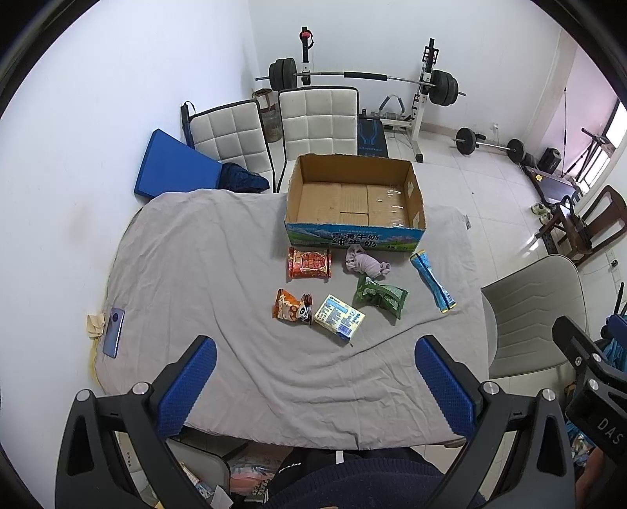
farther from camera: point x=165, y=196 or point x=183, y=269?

point x=165, y=196

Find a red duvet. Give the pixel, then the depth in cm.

not in this picture

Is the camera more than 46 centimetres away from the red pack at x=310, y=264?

yes

